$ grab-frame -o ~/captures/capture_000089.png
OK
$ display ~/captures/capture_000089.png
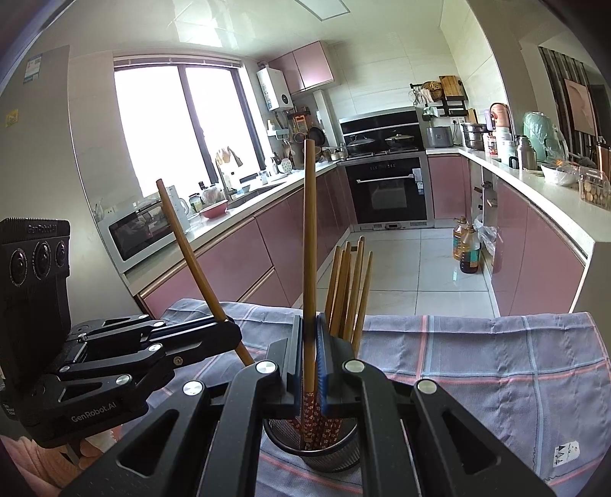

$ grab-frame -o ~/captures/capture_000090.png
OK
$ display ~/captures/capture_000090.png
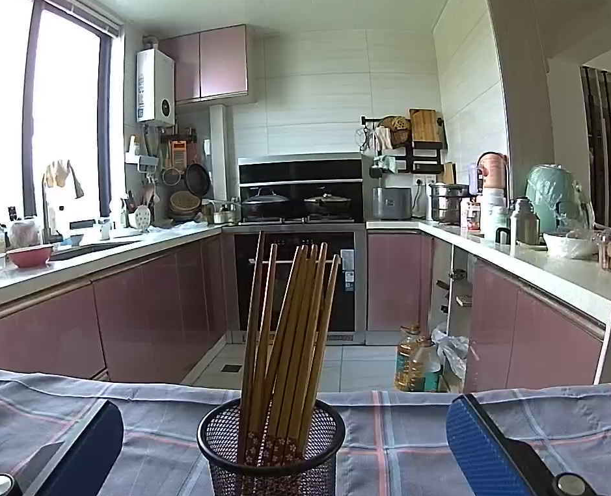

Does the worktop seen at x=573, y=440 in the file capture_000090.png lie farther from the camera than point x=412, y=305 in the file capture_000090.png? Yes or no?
No
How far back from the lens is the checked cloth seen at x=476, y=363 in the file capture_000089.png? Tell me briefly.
About 0.22 m.
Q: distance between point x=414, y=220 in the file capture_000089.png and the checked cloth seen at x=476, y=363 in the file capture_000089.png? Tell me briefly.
About 2.19 m, straight-line.
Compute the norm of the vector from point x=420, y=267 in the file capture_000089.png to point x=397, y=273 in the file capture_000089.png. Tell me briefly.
Estimated: 0.19 m.
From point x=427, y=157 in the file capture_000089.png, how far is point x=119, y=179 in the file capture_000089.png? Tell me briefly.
They're about 2.34 m apart.
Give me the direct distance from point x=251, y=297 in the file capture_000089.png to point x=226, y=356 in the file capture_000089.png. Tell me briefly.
0.81 m
